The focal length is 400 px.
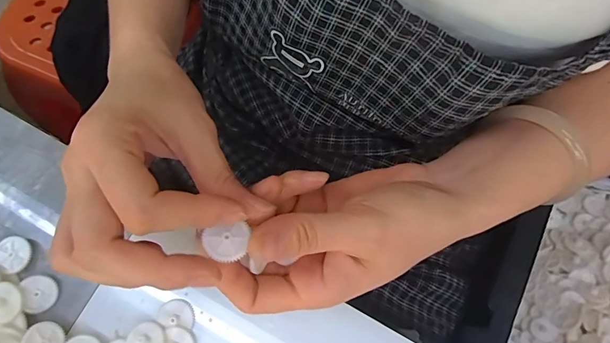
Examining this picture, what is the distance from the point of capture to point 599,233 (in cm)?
44.9

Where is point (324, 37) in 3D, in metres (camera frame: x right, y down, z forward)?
(0.010, -0.077, 0.233)

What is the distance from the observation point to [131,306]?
0.752ft

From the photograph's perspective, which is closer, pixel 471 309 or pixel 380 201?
pixel 380 201

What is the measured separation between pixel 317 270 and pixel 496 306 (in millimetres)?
209

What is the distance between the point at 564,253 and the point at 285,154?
304 mm

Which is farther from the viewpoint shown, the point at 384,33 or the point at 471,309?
the point at 471,309

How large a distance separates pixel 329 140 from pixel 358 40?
115 mm

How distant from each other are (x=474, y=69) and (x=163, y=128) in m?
0.151

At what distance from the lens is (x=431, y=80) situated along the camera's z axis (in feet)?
0.726

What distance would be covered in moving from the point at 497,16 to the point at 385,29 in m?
0.052

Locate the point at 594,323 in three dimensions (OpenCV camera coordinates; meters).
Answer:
(0.258, 0.137, 0.392)

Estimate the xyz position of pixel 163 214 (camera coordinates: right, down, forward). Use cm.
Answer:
(-5.6, 1.7, 15.4)

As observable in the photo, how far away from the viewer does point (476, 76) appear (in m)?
0.204

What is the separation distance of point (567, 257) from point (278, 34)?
1.243 ft

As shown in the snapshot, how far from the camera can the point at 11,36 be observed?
0.561m

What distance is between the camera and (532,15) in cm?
20.2

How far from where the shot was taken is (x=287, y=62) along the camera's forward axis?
0.264 m

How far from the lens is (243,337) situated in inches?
9.12

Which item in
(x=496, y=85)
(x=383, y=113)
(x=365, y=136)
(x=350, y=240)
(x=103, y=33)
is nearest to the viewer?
(x=350, y=240)

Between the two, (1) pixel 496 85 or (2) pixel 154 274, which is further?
(1) pixel 496 85

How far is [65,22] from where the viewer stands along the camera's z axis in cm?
53.8

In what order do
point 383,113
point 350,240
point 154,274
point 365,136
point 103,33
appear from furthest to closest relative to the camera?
1. point 103,33
2. point 365,136
3. point 383,113
4. point 350,240
5. point 154,274
